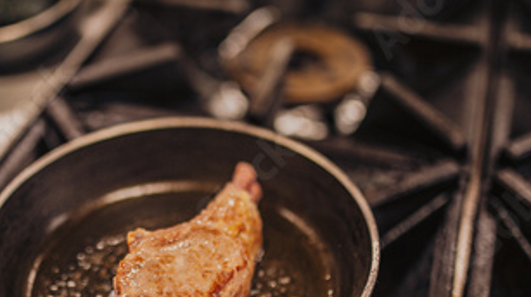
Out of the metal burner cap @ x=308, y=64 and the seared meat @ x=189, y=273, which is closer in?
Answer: The seared meat
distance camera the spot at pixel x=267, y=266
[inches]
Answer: 20.5 in
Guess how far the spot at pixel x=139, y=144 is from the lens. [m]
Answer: 0.558 m
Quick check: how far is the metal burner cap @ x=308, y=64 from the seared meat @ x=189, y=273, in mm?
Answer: 333 mm
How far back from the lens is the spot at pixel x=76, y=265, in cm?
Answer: 52.1 cm
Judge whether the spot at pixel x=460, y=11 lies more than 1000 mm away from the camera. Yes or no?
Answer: No
